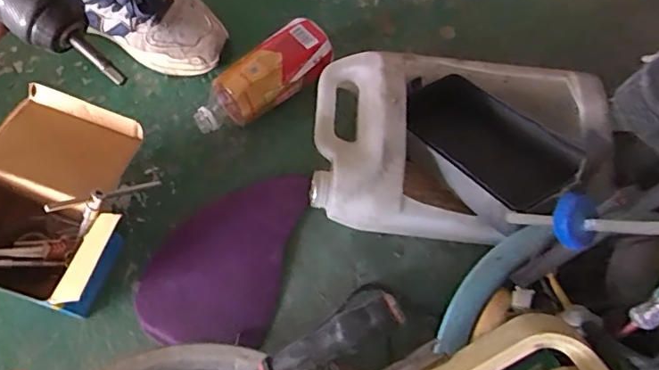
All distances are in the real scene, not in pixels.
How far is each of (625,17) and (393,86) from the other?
40.8 cm

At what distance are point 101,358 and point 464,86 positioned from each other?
49.4 centimetres

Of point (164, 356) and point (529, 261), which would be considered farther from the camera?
point (529, 261)

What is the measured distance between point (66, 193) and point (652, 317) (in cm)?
46.0

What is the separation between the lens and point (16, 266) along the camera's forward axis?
47.2cm

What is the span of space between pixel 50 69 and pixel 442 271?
532 millimetres

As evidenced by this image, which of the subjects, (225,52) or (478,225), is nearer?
(478,225)

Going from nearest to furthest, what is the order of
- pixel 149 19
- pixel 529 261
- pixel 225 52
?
1. pixel 529 261
2. pixel 149 19
3. pixel 225 52

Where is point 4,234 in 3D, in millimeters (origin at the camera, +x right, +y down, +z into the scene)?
(-332, 51, 494)

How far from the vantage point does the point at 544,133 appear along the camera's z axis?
0.562 m

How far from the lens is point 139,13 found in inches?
22.66

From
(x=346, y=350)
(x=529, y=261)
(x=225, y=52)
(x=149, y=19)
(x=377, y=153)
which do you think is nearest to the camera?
(x=346, y=350)

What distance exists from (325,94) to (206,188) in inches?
6.82

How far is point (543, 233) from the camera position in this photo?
47.7cm

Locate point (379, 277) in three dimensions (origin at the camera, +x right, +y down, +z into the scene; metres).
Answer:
(0.051, 0.099, 0.581)

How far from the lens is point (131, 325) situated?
0.522 metres

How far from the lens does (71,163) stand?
47.1 centimetres

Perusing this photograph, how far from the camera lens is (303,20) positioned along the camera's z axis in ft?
2.015

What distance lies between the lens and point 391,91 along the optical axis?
1.800 ft

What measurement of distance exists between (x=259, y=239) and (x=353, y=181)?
13.2 centimetres

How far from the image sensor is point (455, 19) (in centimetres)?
75.0

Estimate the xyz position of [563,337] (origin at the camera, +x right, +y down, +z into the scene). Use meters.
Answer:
(0.152, 0.100, 0.377)
